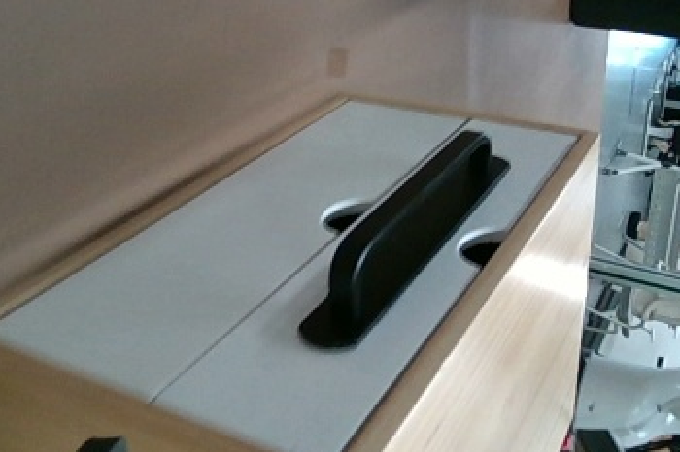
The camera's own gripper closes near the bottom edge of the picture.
end effector tip to the handle distance (millimetres): 193
